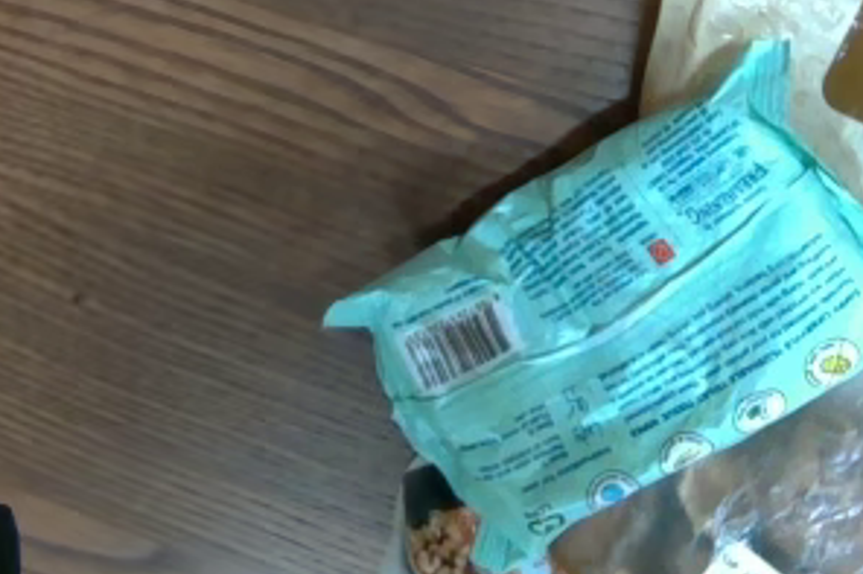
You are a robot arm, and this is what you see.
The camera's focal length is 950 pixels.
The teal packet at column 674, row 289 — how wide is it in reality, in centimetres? About 7.3 cm across.
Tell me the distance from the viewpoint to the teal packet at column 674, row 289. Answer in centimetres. Approximately 21.4 cm.
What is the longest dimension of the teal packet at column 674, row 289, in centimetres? Probably 11.4 cm.
